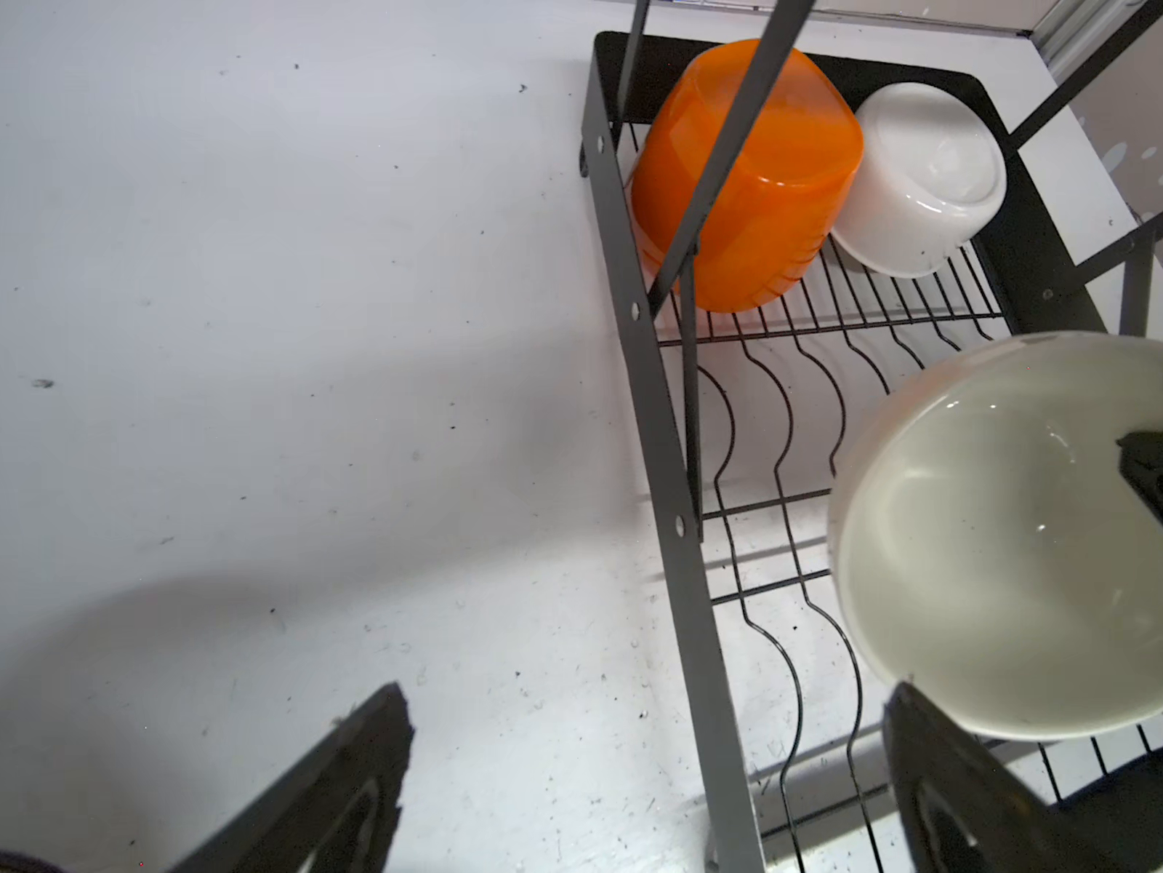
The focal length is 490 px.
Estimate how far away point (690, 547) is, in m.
0.194
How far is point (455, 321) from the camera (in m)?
0.269
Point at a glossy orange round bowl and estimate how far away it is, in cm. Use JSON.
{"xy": [784, 192], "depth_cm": 22.2}
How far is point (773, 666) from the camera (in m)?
0.250
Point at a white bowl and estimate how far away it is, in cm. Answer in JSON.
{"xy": [1021, 592], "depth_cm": 17.1}
